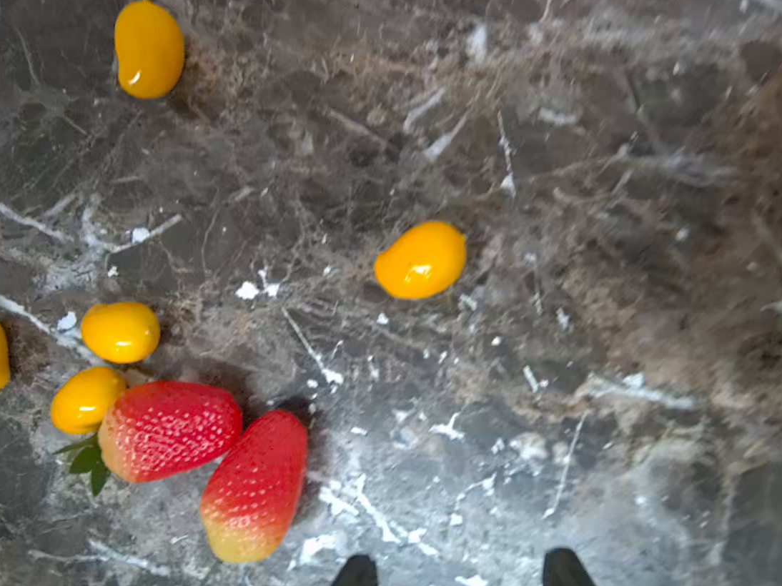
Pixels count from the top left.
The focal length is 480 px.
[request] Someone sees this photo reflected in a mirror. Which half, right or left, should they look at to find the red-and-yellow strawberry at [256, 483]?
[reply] right
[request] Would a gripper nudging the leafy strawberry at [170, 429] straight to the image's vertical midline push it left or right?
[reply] right
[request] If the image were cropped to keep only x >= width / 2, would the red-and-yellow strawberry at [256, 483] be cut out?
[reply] yes
